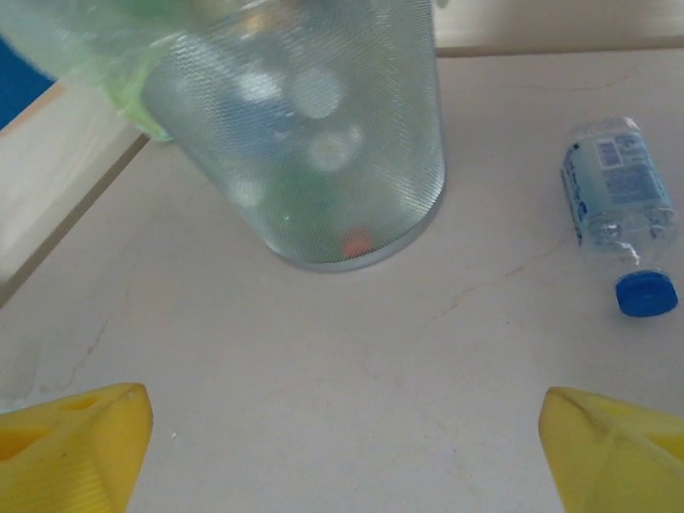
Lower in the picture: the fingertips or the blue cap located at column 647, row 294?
the fingertips

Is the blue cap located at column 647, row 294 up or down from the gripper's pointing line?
down

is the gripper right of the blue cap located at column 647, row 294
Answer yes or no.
no

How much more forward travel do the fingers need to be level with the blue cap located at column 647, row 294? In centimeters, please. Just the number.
16.2

